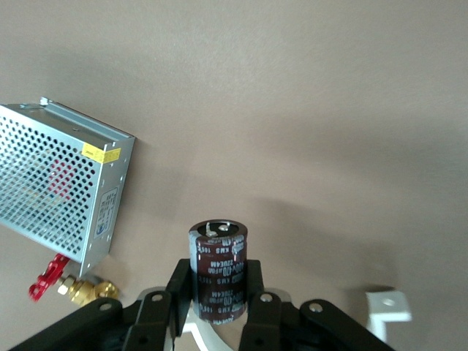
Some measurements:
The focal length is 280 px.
> Along the viewing direction, how far away is the perforated metal box?
231 mm.
> How far should the jaws open to grab the capacitor?
27 mm.
> If you measured from the camera, would the capacitor or the red handle be closer?
The capacitor.
> wondering how long the capacitor is
53 mm.
